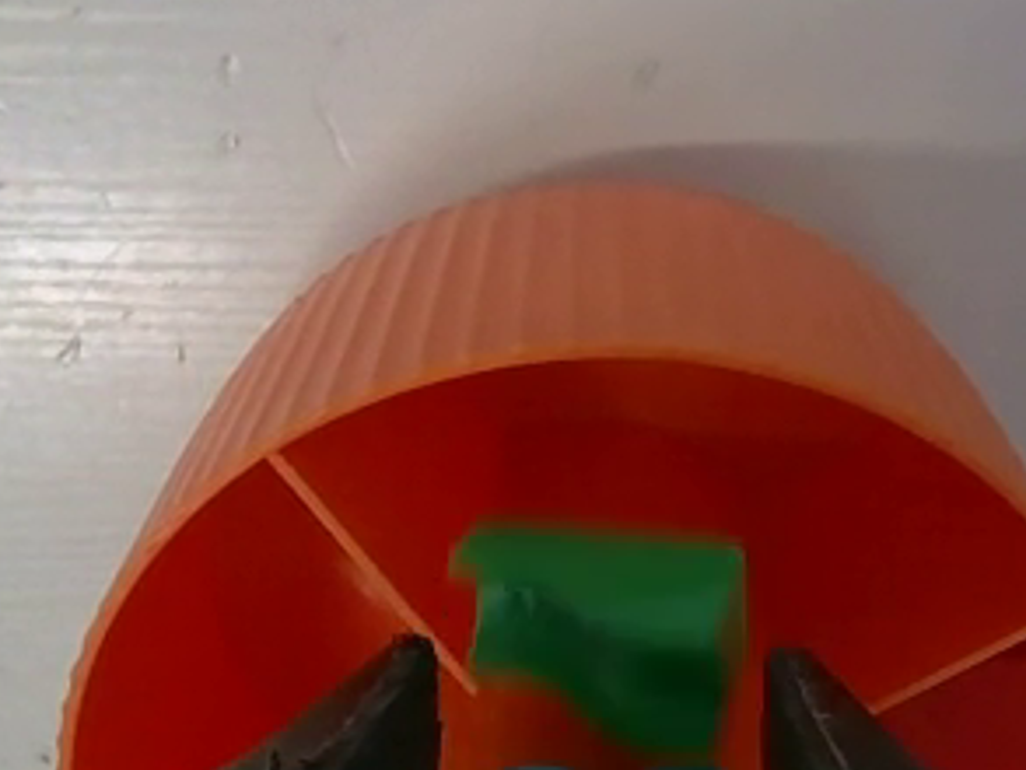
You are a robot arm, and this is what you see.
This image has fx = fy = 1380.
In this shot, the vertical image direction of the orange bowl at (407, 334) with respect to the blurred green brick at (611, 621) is up.
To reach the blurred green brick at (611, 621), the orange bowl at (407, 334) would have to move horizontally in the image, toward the right.
